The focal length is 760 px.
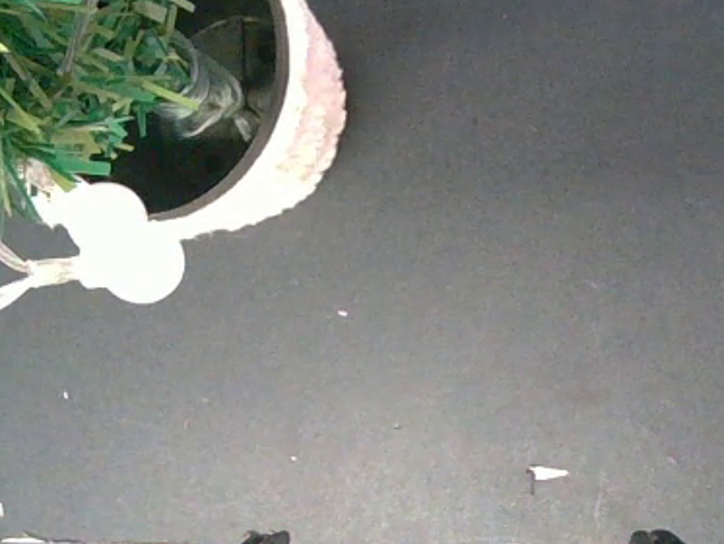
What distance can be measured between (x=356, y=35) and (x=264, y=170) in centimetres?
8.7

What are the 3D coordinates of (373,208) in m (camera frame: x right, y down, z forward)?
(0.005, -0.023, 0.289)

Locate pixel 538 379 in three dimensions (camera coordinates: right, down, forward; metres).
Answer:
(0.064, 0.039, 0.268)

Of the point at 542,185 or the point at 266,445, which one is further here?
the point at 266,445

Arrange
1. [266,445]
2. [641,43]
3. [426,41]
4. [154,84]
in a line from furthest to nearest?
[266,445], [426,41], [641,43], [154,84]

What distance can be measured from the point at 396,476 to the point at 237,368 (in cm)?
7.7

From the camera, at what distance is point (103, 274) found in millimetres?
144

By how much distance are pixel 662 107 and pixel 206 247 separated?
0.181 metres

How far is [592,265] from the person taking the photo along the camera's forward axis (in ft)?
0.860

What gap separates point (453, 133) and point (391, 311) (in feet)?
0.229

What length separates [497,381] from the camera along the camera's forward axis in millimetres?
273

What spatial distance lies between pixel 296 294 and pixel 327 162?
53mm

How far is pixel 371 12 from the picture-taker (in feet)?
0.948

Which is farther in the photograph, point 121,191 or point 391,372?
point 391,372

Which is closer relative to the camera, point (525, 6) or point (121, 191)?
point (121, 191)

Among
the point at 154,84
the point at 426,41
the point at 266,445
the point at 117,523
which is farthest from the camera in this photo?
the point at 117,523

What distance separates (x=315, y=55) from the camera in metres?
0.239

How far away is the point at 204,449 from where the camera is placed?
31.2 centimetres

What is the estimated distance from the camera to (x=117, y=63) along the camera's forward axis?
191 mm

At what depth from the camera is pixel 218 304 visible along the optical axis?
31.0 cm

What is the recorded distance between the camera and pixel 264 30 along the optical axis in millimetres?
291

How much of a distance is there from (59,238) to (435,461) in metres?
0.184

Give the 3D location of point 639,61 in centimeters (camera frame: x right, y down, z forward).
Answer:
(9.6, -7.3, 25.7)
